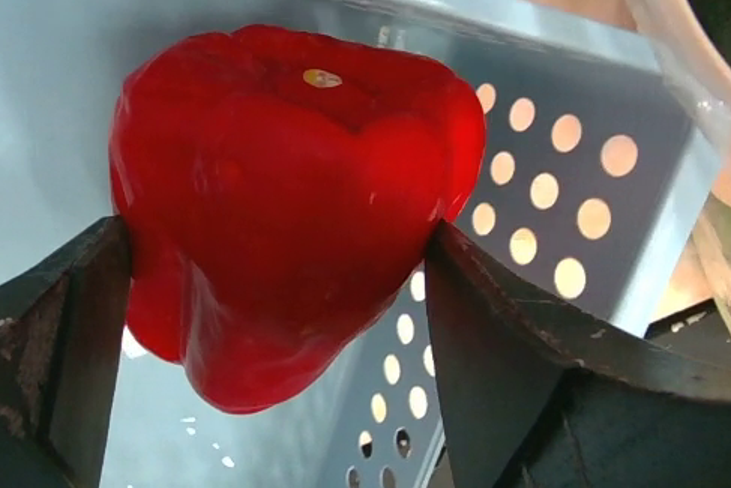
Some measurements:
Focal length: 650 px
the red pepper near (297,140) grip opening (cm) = 6.5
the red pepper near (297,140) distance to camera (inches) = 4.2
